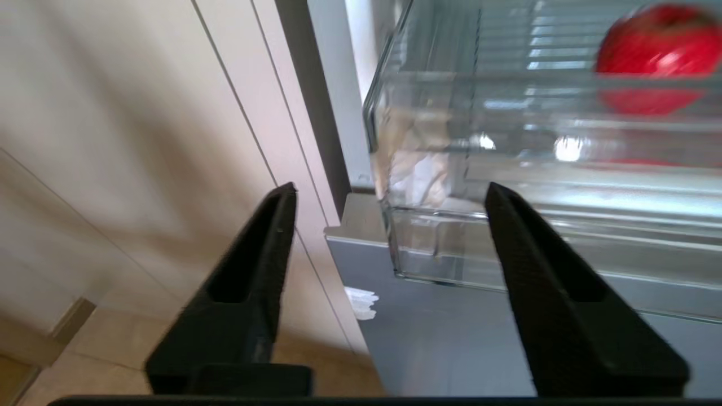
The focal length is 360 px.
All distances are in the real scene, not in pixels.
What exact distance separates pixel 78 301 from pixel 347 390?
0.944m

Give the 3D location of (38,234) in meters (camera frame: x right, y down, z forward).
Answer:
(-0.705, 0.067, 0.780)

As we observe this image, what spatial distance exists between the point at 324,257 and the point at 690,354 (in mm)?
421

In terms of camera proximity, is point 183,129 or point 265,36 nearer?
point 265,36

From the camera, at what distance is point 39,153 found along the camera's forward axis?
0.512 meters

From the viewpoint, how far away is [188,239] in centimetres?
61.4

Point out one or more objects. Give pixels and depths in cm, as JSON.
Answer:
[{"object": "red fruit", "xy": [657, 56], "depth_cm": 24.4}]

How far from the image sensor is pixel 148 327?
3.799 ft

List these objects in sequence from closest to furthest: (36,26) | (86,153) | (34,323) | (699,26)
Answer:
(699,26) < (36,26) < (86,153) < (34,323)

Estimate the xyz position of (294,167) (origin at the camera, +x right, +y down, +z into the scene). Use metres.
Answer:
(-0.075, -0.040, 0.402)

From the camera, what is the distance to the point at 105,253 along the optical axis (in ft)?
2.551

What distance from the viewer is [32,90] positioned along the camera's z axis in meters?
0.410

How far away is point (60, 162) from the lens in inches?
20.48

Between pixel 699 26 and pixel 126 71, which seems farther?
pixel 126 71

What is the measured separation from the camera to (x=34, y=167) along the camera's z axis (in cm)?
55.1

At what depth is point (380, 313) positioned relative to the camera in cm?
43.2

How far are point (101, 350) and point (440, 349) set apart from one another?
118.9 centimetres

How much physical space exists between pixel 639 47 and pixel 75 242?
973 millimetres
